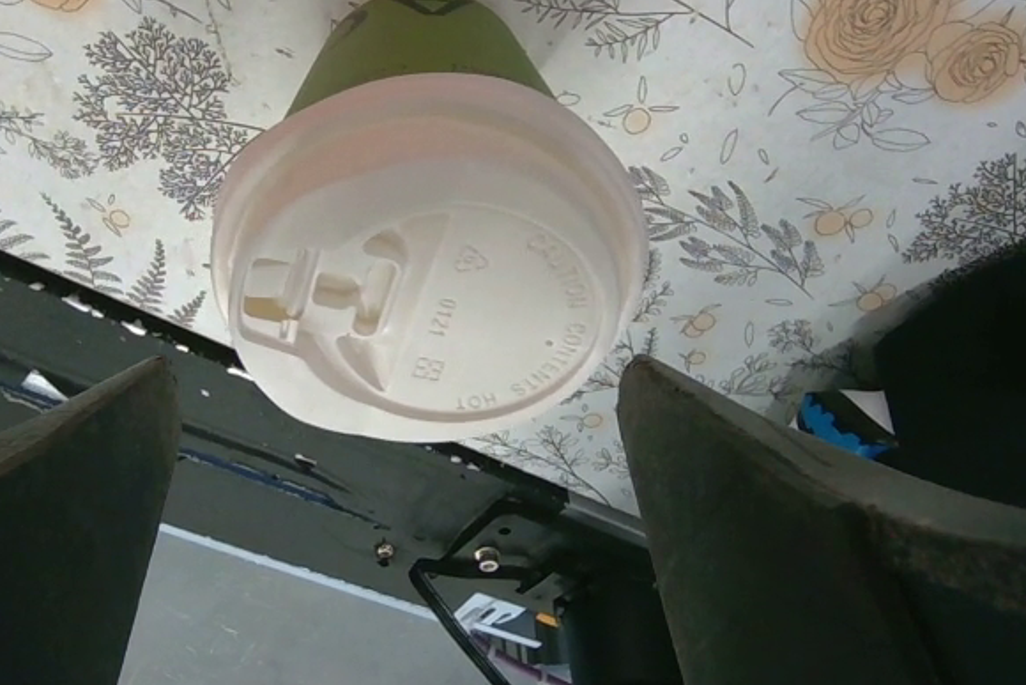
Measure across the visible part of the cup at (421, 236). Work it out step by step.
Actual span ≈ 8.4 cm
Endpoints: (253, 378), (570, 112)
Span in the image = √((570 - 253)² + (378 - 112)²) = 414 px
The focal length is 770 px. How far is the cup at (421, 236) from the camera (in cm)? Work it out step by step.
Distance from the camera = focal length · actual span / span in the image = 770 · 8.4 / 414 = 15.6 cm
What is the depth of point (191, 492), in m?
0.377
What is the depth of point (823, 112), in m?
0.255
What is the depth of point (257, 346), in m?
0.157
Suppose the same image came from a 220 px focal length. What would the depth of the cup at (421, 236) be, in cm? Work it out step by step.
Distance from the camera = focal length · actual span / span in the image = 220 · 8.4 / 414 = 4.5 cm
